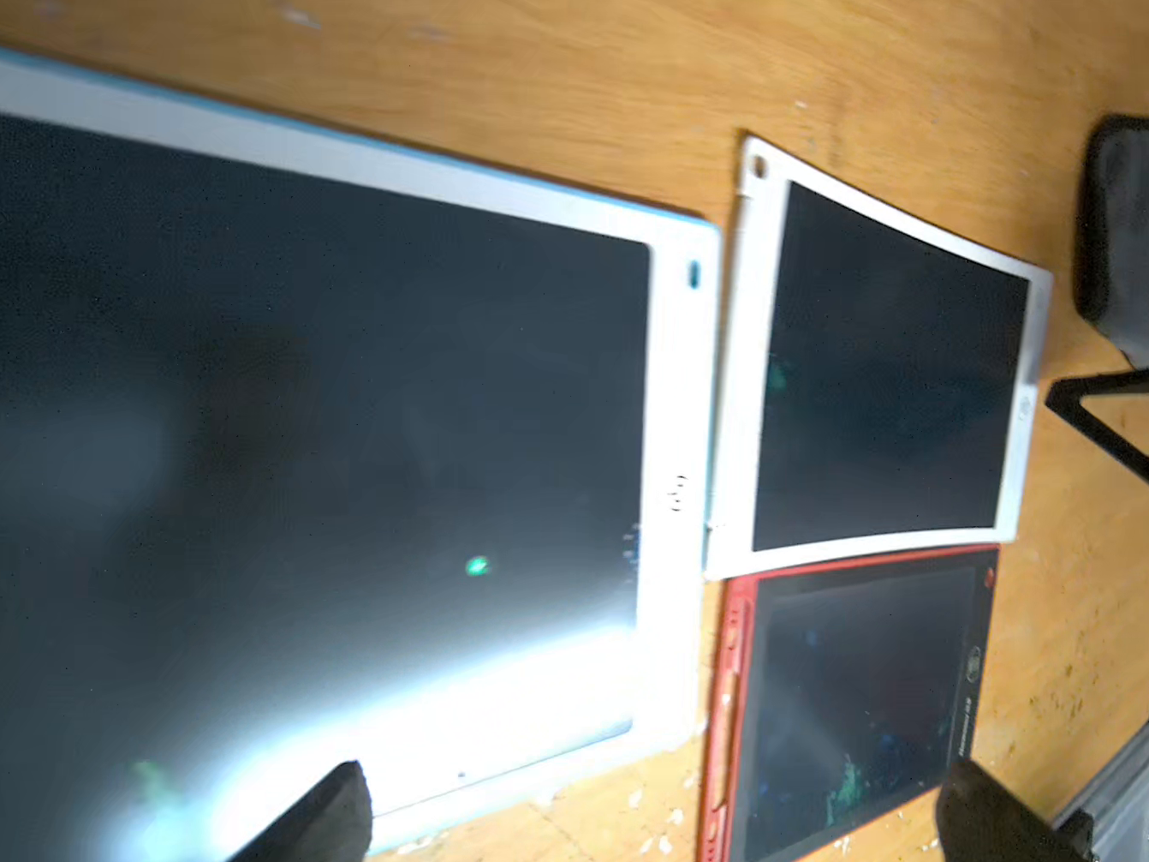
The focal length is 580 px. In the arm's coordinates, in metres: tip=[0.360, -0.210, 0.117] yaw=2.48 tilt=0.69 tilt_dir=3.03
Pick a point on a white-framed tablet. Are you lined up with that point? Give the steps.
White-framed tablet: pixel (888, 323)
Where the gripper would land, going straight down: (451, 595)
Error right in the picture ≈ 0.209 m
Error up in the picture ≈ 0.087 m
Picture right, in the arm's axes = (cos(yaw), sin(yaw)) = (cos(2.48), sin(2.48)) = (-0.789, 0.614)
Picture up, in the arm's axes = (-sin(yaw), cos(yaw)) = (-0.614, -0.789)
Move = error right × picture right + error up × picture up = 0.209 × (-0.789, 0.614) + 0.087 × (-0.614, -0.789) = (-0.218, 0.060) m
Target = tip + move = (0.360, -0.210) + (-0.218, 0.060) = (0.142, -0.150) m
Length of the move = √((-0.218)² + 0.060²) = 0.226 m
Lined up (within 0.02 m)? 0.226 ≥ 0.02, so no
